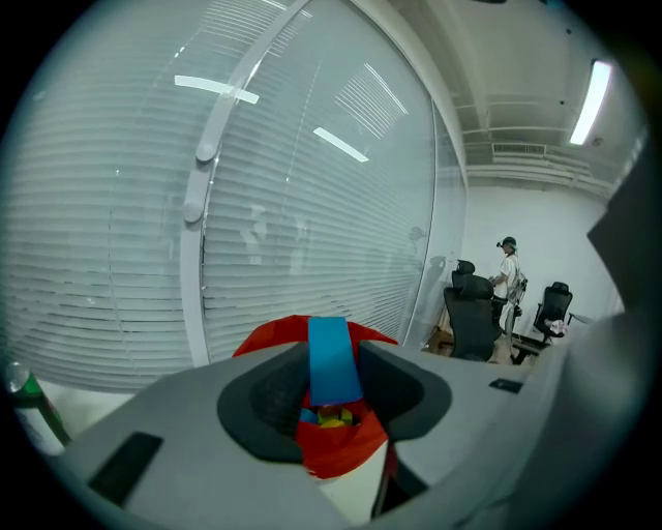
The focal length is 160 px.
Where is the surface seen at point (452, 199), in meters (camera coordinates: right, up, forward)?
(1.246, 0.645, 1.278)

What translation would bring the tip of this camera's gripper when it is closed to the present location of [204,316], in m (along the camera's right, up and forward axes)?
(-0.239, -0.046, 0.124)

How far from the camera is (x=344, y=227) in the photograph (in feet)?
1.394

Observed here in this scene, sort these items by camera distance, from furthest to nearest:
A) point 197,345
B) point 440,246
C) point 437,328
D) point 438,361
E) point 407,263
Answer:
point 437,328 → point 440,246 → point 407,263 → point 197,345 → point 438,361

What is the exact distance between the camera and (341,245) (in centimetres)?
43.1

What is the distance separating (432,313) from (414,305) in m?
0.803

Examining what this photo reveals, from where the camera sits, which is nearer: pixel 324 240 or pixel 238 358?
pixel 238 358

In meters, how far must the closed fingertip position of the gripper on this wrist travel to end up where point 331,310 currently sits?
0.353

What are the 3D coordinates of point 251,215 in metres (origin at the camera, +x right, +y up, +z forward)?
(-0.146, 0.088, 0.268)

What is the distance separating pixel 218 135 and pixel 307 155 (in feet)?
0.619

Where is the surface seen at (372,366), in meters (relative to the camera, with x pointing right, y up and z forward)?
(0.028, -0.067, 0.087)

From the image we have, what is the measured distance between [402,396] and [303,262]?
32.5 cm

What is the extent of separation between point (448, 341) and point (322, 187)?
232.8cm

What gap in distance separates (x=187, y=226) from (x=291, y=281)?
230 millimetres

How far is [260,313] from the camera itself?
0.312 meters

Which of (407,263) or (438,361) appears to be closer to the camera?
(438,361)

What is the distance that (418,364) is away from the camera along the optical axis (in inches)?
2.50

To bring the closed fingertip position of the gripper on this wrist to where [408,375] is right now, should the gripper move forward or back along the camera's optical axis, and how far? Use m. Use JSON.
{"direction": "back", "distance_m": 0.051}

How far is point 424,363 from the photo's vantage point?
63mm

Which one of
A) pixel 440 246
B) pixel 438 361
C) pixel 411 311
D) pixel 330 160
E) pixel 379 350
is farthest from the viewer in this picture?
pixel 440 246

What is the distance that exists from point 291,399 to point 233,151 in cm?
34.8

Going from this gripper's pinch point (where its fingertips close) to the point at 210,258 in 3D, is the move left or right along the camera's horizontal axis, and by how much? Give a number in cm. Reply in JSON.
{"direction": "left", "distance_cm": 21.6}

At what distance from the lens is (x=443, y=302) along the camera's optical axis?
1857 millimetres

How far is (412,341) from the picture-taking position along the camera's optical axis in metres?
1.168

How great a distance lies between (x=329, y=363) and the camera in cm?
10.1

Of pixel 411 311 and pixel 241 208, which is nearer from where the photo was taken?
pixel 241 208

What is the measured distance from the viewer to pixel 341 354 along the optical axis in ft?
0.346
